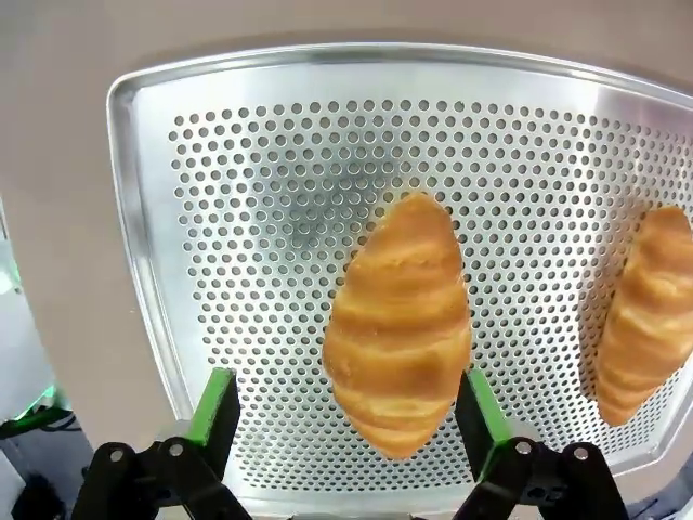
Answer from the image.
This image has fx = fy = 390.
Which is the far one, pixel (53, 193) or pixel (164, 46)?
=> Pixel (53, 193).
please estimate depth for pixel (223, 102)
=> Roughly 0.163 metres.
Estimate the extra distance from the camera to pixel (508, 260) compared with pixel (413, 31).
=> About 0.039 metres further away.
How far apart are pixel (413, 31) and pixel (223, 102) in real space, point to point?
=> 0.091 metres or so.
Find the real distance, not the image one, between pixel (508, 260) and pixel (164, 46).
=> Close to 0.202 metres.
